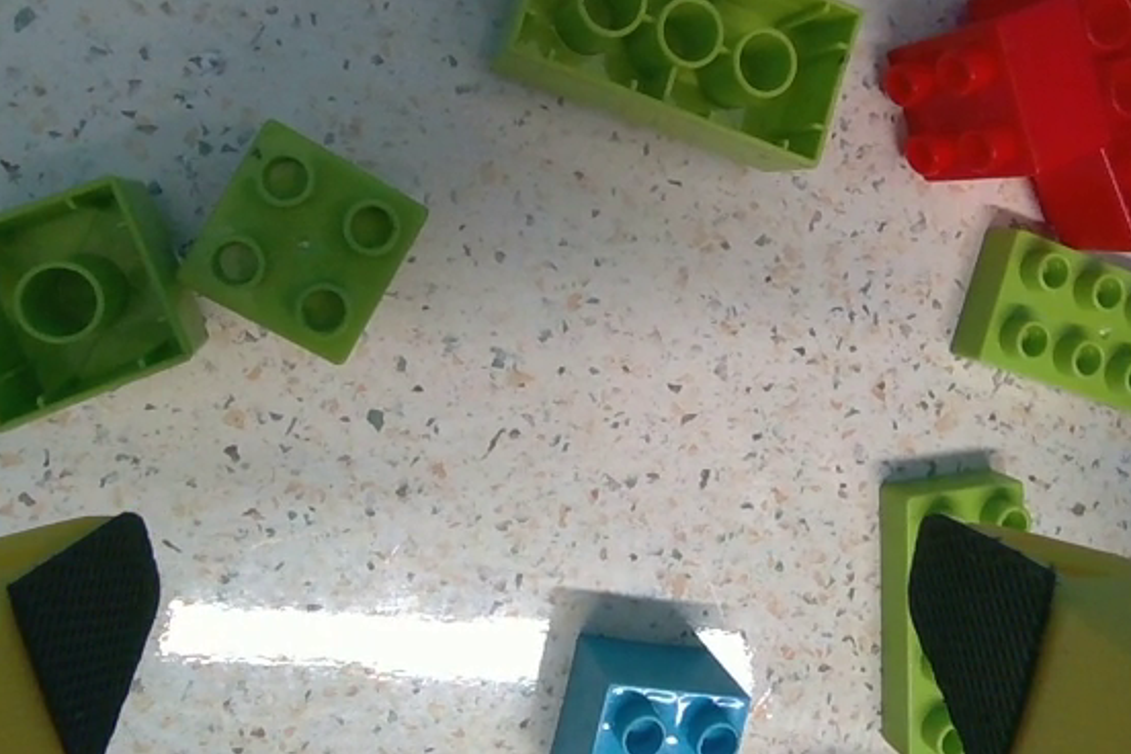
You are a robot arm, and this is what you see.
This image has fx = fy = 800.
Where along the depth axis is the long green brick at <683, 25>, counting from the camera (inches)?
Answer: About 5.9 in from the camera.
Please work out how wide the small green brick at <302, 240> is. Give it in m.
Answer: About 0.031 m, judging by the image.
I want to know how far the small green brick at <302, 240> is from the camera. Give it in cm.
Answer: I'd say 13.4 cm.
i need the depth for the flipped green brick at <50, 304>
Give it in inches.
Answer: It's roughly 5.1 in from the lens.
